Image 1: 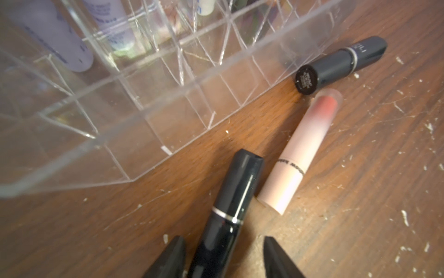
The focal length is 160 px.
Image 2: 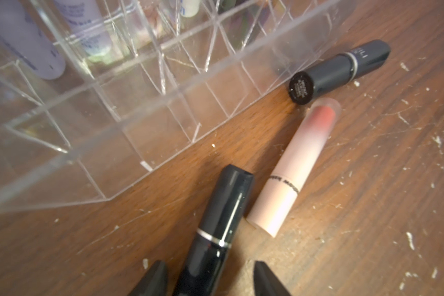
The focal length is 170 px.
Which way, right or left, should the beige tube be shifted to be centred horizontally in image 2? left
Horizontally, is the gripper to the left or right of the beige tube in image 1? left
